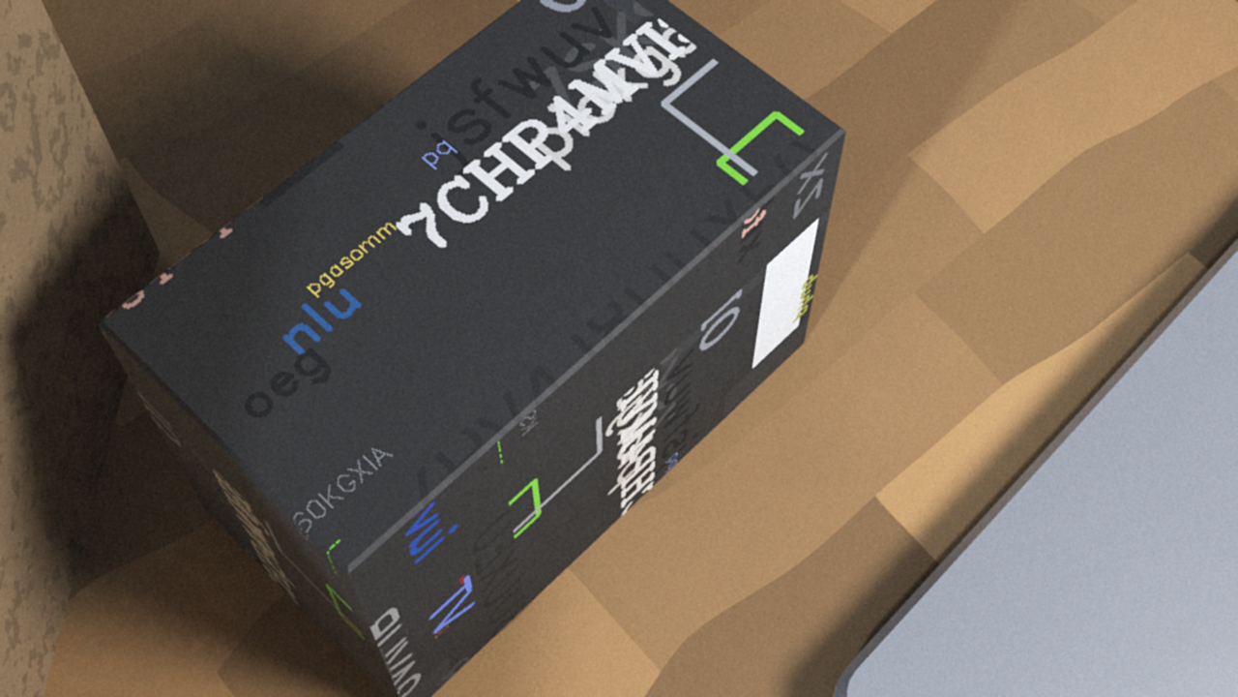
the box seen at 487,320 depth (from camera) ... 27 centimeters.
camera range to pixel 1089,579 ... 32 centimeters.
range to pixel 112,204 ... 34 centimeters.
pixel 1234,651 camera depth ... 31 centimeters.
